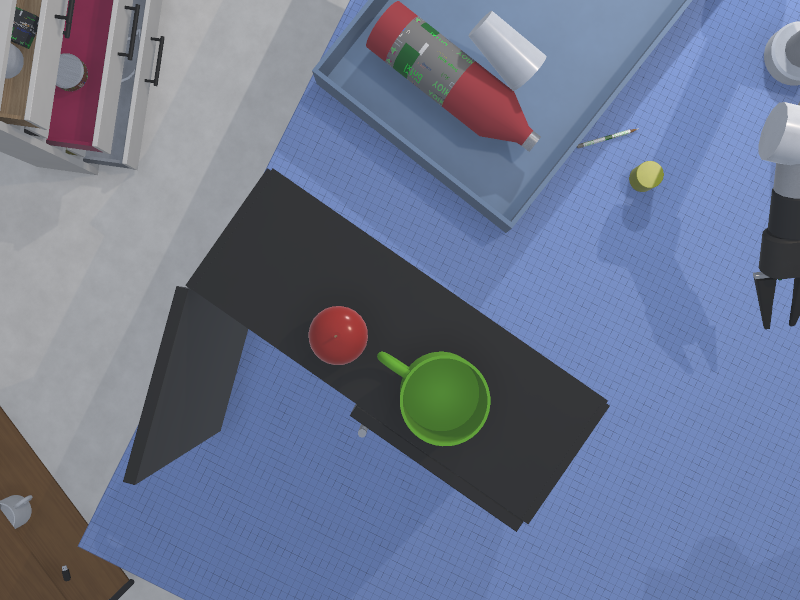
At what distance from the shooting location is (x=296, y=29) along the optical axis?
88.77 inches

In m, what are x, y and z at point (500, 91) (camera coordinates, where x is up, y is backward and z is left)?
(0.324, -1.278, -0.156)

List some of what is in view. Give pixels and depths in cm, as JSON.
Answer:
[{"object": "cup", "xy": [506, 50], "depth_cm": 124.5}, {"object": "bottle", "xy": [449, 76], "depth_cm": 127.4}]

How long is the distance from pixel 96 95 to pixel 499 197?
1163 mm

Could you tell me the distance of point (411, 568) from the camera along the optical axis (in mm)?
1348

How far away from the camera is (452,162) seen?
4.457 ft

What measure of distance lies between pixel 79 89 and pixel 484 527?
1439mm

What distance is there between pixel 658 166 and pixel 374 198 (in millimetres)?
461

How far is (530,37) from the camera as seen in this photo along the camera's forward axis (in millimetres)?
1363

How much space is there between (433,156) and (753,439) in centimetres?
70.4

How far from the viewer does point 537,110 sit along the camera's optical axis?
1.360 metres

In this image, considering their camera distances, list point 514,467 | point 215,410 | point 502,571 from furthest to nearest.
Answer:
1. point 502,571
2. point 215,410
3. point 514,467

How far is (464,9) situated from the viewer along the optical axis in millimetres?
1364

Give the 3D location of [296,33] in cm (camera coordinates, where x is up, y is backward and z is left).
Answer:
(73.2, -225.5, 28.4)

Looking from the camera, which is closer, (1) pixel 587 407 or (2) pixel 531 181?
(1) pixel 587 407

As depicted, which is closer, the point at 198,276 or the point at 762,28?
the point at 198,276

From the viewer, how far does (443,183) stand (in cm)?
135.6

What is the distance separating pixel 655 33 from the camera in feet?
4.471
